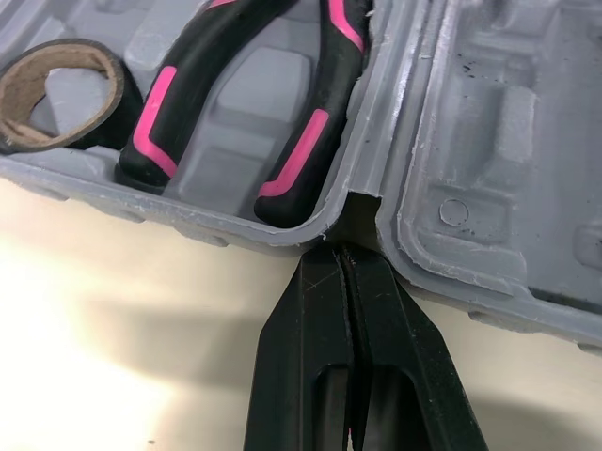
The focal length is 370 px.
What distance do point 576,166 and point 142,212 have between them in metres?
0.110

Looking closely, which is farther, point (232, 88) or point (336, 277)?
point (232, 88)

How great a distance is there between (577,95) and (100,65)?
0.135 meters

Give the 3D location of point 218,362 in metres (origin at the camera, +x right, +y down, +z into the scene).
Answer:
(-0.020, 0.034, 0.091)

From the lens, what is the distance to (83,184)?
87 millimetres

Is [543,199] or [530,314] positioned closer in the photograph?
[530,314]

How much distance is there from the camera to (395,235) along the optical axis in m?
0.077

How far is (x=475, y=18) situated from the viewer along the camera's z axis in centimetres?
10.7

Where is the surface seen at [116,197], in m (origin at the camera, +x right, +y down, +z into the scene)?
(-0.043, -0.006, 0.086)

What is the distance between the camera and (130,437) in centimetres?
8.8

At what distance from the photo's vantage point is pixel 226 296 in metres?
0.095

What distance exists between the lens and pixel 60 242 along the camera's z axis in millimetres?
101

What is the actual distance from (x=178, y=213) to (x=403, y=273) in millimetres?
51

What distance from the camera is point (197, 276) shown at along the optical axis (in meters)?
0.097

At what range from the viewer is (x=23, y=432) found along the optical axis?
3.49 inches

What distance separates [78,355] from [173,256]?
0.035 m

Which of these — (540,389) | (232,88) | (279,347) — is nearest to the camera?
(279,347)

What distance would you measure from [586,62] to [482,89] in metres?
0.034

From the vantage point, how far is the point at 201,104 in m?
0.105

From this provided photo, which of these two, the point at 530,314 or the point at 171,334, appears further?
the point at 171,334

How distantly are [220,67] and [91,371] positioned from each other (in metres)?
0.089

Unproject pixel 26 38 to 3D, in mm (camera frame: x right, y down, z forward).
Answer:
(-87, -59, 116)

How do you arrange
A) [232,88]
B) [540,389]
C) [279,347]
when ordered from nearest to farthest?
[279,347] → [540,389] → [232,88]
